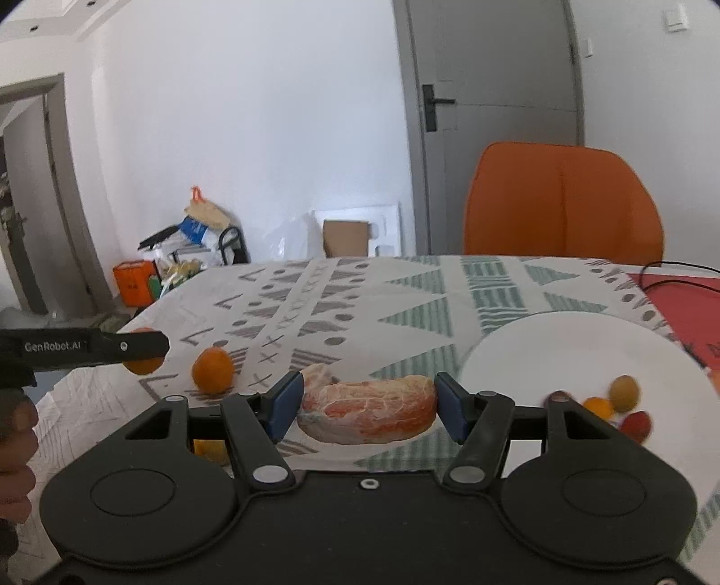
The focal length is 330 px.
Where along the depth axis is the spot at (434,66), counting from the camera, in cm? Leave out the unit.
129.1
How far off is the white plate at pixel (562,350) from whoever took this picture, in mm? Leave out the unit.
241
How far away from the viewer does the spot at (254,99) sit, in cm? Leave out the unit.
150.4
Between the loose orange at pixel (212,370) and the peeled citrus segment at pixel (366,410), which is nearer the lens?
peeled citrus segment
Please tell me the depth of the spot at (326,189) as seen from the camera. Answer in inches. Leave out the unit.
66.6
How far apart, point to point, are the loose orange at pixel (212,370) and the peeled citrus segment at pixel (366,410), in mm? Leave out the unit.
200
